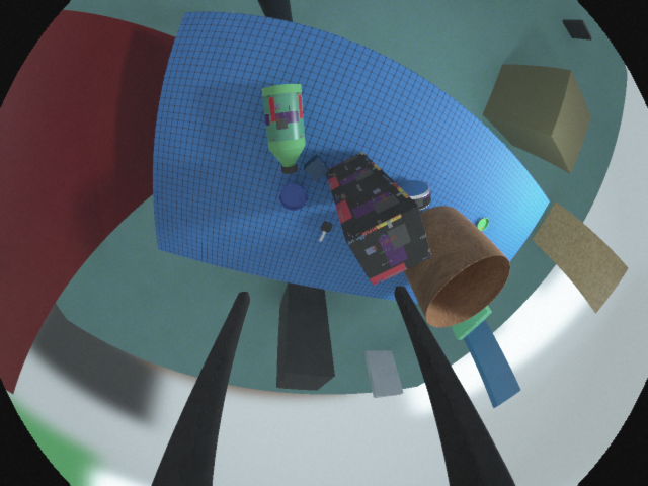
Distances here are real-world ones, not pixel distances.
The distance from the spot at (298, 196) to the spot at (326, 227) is 10.2 centimeters.
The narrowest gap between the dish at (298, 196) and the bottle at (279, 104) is 3.3 centimeters.
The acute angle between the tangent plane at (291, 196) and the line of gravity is 90 deg.
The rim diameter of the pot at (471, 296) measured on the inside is 23.4 centimeters.
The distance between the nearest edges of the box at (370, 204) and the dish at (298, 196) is 5.4 centimeters.
